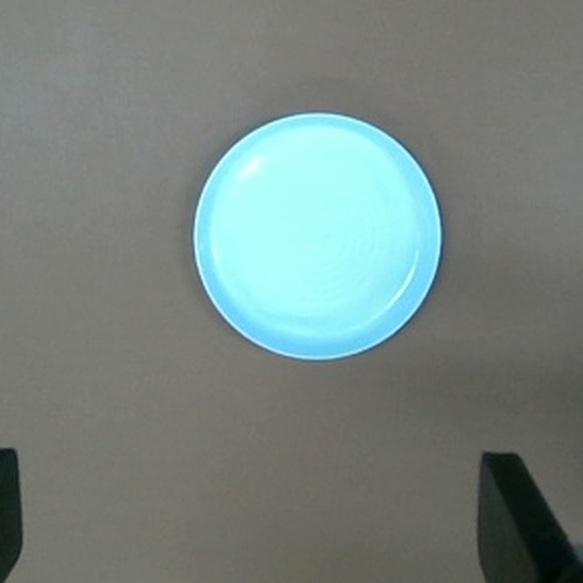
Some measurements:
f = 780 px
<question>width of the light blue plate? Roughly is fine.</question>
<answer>19 cm.</answer>
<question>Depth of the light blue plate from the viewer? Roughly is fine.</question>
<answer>60 cm.</answer>
